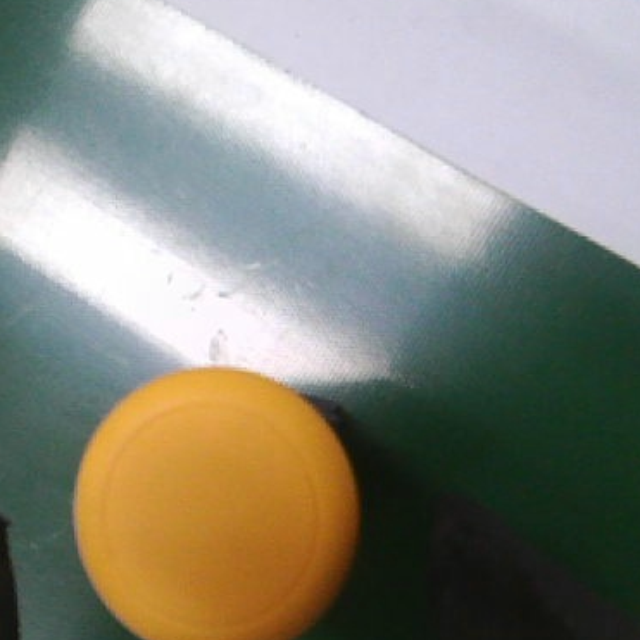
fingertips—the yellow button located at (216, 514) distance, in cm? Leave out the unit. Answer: 1.3
